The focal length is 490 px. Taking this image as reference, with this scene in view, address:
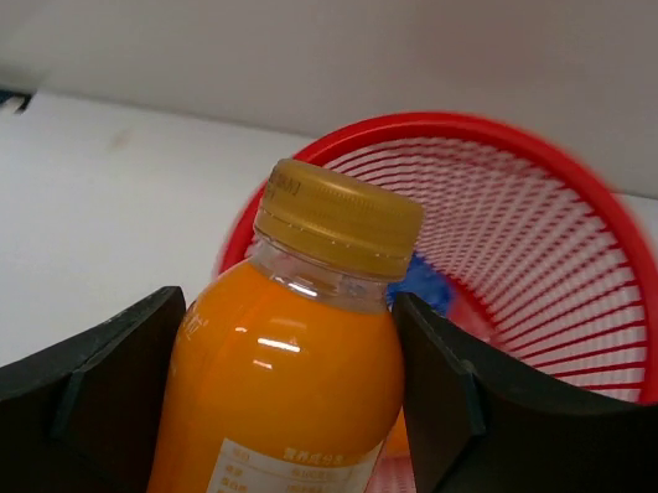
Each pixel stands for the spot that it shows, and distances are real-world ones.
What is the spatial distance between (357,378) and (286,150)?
1.727 ft

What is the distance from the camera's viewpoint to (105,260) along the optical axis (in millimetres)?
547

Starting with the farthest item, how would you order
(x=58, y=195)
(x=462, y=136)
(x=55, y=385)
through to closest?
(x=58, y=195) > (x=462, y=136) > (x=55, y=385)

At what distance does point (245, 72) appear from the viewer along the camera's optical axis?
52.8 centimetres

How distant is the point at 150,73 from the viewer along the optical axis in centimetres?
56.9

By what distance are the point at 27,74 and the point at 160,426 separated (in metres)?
0.731

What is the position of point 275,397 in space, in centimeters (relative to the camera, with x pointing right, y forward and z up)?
(-1.1, 10.1, -3.2)

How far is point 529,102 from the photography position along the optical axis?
468 mm

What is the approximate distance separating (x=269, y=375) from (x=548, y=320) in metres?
0.346

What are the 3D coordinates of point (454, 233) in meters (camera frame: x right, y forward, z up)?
(0.112, 0.442, 0.012)

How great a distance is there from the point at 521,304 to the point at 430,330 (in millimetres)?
336

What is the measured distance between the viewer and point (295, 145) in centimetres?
59.2

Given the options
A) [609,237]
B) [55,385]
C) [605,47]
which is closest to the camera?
[55,385]

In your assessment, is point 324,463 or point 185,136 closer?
point 324,463

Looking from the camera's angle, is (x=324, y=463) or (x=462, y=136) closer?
(x=324, y=463)

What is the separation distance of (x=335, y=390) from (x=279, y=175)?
5.4 cm

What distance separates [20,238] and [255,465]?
0.592m

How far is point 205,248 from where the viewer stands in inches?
21.36

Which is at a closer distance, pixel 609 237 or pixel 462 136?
pixel 609 237

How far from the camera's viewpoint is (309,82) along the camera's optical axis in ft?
1.698

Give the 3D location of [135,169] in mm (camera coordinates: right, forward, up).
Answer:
(-239, 589, 96)

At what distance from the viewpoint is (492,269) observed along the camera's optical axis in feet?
1.430

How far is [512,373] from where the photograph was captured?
92 millimetres
